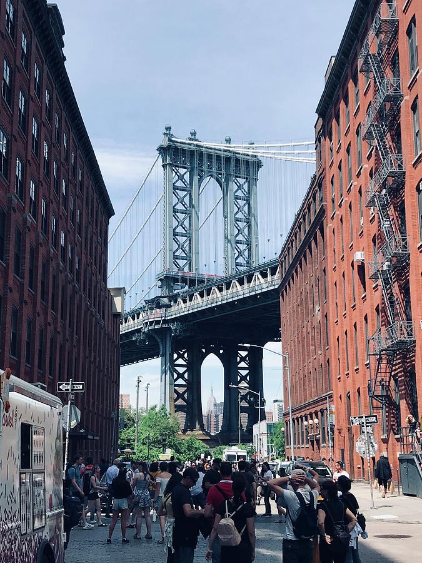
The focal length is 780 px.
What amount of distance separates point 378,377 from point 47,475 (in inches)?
1235

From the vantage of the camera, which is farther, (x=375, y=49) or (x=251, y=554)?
(x=375, y=49)

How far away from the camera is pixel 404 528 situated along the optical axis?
20547 mm

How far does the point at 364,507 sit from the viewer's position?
27469 mm

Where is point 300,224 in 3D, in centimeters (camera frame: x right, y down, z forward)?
(807, -511, 7062)

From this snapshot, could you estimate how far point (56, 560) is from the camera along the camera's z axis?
10.9 metres

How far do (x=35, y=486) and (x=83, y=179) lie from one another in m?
48.8

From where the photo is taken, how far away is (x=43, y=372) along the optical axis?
131 ft

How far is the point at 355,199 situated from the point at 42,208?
17.9 metres

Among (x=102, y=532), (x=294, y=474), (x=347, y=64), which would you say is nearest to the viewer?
(x=294, y=474)

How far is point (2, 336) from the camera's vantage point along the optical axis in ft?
105

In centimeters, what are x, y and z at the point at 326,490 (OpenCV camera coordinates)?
(151, 272, 1020)

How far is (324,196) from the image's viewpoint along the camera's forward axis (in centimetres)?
5634

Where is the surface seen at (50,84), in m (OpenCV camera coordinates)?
(-9.03, -11.09, 44.00)

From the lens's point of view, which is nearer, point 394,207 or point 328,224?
point 394,207

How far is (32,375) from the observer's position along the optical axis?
37.2 m

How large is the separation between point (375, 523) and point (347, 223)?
28.2m

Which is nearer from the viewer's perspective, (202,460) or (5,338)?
(5,338)

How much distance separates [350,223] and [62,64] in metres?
19.3

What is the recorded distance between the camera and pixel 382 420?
1554 inches

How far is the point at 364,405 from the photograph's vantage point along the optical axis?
4316 centimetres

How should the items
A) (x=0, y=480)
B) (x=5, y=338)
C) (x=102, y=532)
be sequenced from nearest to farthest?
1. (x=0, y=480)
2. (x=102, y=532)
3. (x=5, y=338)

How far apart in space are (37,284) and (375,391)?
58.0ft
